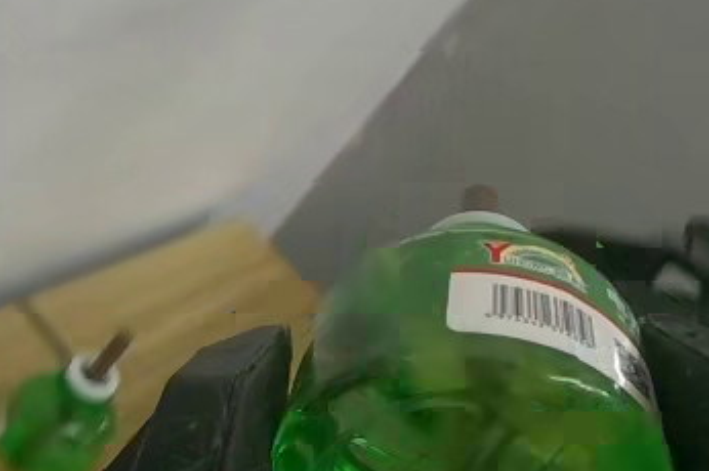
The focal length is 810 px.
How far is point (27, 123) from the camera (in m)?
0.33
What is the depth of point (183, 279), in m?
0.52
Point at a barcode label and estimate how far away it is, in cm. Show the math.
Position in the image: (507, 306)
Edges: (449, 286), (643, 364)
Size in the image = √((643 − 449)² + (364 − 286)²) = 209 px
Physical size ≈ 2.3 cm
Depth = focal length × physical size ÷ size in the image = 810 × 2.3 ÷ 209 = 8.9 cm
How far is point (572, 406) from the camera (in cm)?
7.9
